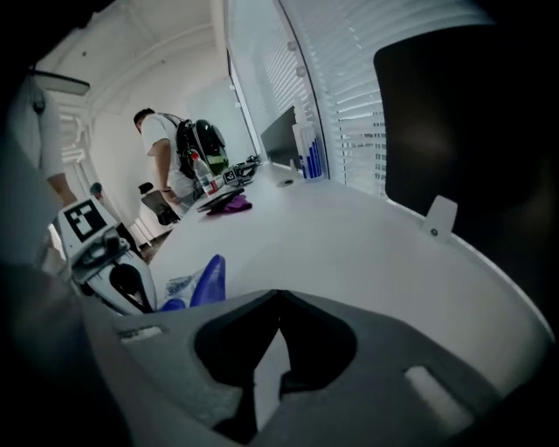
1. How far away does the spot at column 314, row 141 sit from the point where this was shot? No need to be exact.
34 centimeters
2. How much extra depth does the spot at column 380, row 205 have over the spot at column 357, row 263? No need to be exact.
7 centimeters
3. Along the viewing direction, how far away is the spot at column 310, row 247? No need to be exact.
19 centimeters
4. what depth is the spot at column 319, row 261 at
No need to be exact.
17 centimeters
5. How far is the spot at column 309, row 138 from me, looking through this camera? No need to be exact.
33 centimeters
